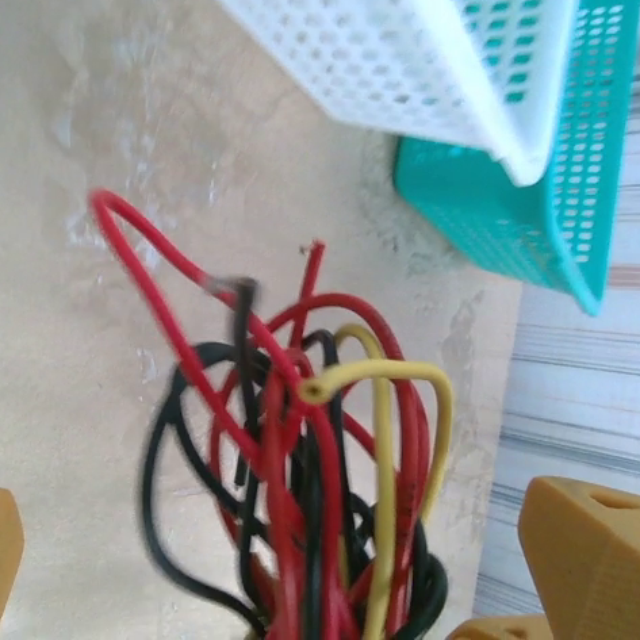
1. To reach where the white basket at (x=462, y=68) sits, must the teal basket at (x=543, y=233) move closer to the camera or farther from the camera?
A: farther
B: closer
B
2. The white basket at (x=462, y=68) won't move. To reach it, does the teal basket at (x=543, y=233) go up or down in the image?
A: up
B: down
A
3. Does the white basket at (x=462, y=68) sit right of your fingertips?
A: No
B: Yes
B
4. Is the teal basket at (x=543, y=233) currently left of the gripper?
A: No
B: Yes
A
